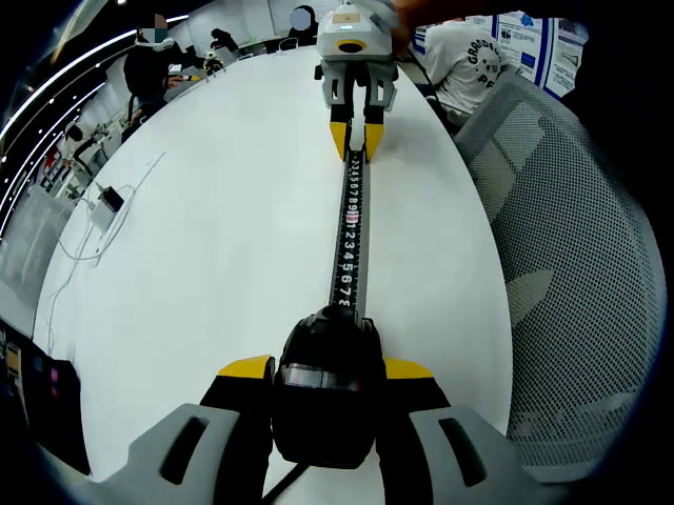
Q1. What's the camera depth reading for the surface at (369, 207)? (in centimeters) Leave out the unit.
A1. 22.1

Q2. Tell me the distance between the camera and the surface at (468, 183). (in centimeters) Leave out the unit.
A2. 23.2

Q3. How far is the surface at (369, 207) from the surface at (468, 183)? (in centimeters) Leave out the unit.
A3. 14.1

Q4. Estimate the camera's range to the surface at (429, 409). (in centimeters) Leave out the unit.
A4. 6.1

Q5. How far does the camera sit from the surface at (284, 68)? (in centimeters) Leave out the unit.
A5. 62.8

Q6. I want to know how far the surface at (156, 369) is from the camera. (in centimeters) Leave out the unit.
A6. 15.2

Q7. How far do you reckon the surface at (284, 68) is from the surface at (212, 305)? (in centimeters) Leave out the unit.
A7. 90.0

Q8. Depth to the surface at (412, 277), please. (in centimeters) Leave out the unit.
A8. 18.2

